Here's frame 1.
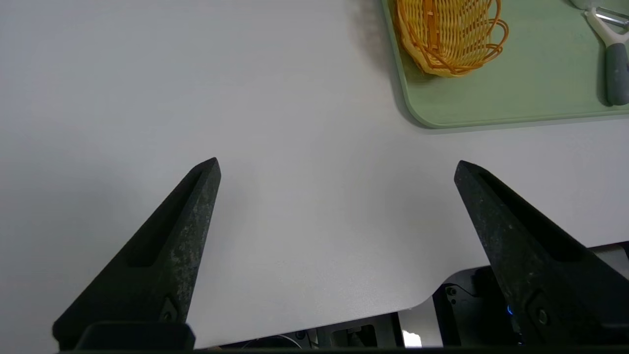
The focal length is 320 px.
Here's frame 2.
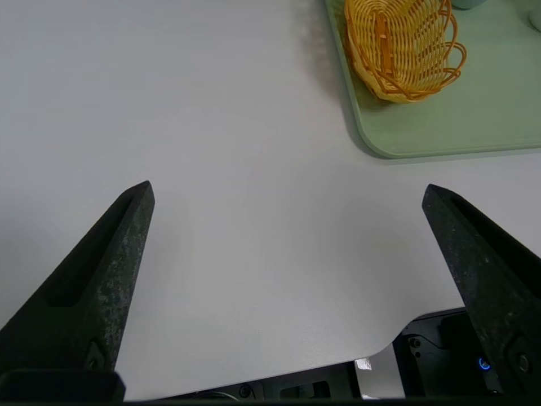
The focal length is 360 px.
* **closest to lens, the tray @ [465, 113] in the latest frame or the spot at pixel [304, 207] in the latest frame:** The spot at pixel [304, 207] in the latest frame
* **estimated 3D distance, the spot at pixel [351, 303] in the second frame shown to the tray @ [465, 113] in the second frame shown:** 24 cm
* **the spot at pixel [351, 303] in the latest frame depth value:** 30 cm
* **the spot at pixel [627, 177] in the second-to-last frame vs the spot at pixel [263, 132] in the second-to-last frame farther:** The spot at pixel [627, 177] in the second-to-last frame
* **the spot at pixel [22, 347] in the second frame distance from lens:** 6 cm
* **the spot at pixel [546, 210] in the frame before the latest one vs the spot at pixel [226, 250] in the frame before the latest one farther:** The spot at pixel [546, 210] in the frame before the latest one
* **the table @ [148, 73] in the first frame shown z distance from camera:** 30 cm
